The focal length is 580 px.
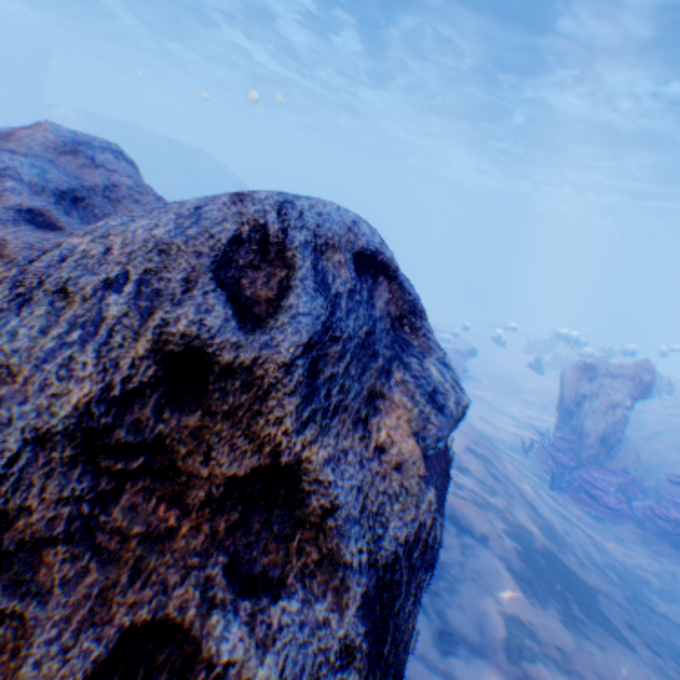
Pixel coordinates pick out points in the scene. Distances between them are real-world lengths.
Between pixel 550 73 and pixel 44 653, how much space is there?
26.6 m

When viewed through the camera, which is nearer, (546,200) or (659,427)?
(659,427)

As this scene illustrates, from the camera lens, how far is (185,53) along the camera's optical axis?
3769 cm

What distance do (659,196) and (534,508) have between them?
3940 cm

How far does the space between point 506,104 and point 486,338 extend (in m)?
15.5

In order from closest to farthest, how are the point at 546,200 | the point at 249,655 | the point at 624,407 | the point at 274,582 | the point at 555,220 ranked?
1. the point at 249,655
2. the point at 274,582
3. the point at 624,407
4. the point at 546,200
5. the point at 555,220

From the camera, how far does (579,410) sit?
13.2 metres

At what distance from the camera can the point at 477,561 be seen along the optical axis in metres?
5.22

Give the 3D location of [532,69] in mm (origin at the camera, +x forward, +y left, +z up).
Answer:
(23288, -8108, 11448)

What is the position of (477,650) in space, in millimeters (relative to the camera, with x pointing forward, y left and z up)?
(4340, -939, -2079)

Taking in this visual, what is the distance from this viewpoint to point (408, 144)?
46.6m

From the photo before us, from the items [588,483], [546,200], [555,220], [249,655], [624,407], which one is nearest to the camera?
[249,655]

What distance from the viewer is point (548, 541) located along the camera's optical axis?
6.73 m

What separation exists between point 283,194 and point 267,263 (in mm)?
280

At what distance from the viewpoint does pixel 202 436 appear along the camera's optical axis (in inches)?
60.7

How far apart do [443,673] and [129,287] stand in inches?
141

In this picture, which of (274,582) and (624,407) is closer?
(274,582)

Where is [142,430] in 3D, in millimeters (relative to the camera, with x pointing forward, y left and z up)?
(1482, 494, -216)

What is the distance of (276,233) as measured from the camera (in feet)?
5.59

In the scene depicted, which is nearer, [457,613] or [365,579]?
[365,579]

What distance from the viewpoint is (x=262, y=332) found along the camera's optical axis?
154 cm

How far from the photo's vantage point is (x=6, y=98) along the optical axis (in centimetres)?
3740

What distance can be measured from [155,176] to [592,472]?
3097cm
